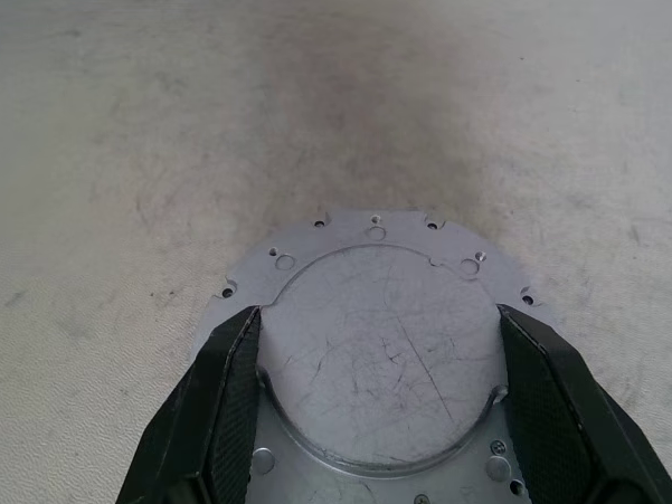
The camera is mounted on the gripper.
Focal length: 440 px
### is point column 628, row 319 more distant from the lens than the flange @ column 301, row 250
yes

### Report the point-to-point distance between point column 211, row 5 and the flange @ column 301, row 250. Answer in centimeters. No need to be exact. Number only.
21

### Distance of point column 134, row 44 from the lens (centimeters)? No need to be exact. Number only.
24

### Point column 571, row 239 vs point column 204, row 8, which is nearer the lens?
point column 571, row 239

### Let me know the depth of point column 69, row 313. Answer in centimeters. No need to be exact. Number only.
15

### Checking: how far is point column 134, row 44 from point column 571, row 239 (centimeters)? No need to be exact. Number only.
24

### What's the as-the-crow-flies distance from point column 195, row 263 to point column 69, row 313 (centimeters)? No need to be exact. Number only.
5

